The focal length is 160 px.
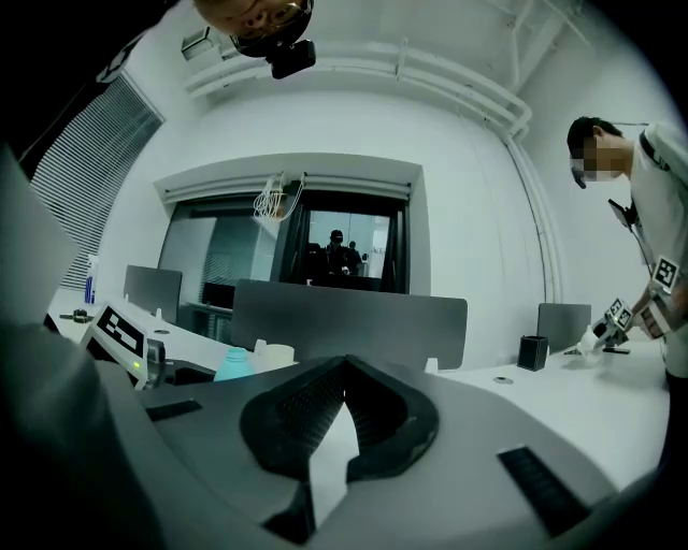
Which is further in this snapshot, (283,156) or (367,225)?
(367,225)

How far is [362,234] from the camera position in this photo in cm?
125.0

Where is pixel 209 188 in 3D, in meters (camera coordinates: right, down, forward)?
(-1.056, -0.686, 0.950)

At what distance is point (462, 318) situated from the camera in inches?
18.18

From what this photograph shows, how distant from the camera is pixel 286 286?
503 mm

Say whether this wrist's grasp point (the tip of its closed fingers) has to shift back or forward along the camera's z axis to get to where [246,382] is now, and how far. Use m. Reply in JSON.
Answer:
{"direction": "back", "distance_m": 0.045}

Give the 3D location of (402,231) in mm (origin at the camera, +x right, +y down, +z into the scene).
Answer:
(371, -294, 1001)

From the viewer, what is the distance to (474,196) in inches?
30.43

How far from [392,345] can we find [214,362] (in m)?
0.53

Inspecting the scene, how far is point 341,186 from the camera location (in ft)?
3.19

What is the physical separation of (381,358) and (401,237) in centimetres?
77.5

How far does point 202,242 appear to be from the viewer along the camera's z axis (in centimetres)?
134.1

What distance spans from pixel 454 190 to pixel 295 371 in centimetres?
109.5

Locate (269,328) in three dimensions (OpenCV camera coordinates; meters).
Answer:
(-0.246, 0.167, 0.486)

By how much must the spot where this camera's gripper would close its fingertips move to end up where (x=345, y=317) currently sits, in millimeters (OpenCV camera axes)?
(8, 69, 373)

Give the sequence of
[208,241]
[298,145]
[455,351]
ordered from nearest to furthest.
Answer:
[455,351] < [298,145] < [208,241]

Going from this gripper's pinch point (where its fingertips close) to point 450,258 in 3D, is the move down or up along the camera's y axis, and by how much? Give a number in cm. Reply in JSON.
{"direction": "up", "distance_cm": 14.1}

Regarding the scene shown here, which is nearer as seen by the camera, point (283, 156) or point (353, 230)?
point (283, 156)

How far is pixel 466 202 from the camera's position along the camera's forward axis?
75.8cm

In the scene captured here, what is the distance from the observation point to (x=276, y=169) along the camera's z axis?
0.90m

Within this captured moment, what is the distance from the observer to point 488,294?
67.0 centimetres

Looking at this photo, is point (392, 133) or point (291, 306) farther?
point (392, 133)

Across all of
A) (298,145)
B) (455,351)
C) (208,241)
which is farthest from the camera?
(208,241)

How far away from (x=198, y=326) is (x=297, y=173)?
1.73 meters

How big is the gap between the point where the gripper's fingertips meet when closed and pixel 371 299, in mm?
388

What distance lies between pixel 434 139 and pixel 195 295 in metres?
2.50

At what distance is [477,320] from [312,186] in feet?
4.00
